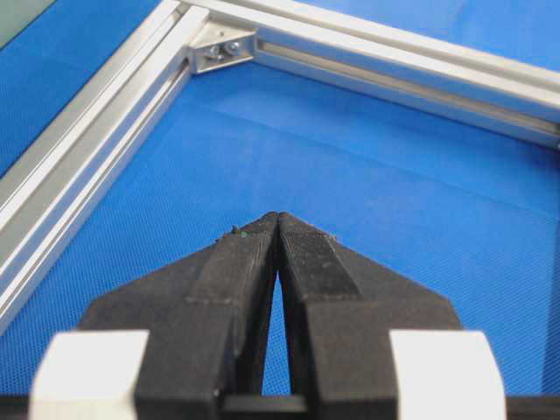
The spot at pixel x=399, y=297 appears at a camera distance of 7.7 cm.
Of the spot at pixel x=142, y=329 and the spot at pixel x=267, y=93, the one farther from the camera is the spot at pixel x=267, y=93.
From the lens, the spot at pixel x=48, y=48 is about 34.0 cm away.
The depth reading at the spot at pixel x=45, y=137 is 27.0 cm.
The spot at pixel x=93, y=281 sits 24.2 cm from the camera.
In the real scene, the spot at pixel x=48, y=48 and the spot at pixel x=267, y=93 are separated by 13.8 cm, point to point.
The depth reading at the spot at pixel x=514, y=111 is 30.6 cm.
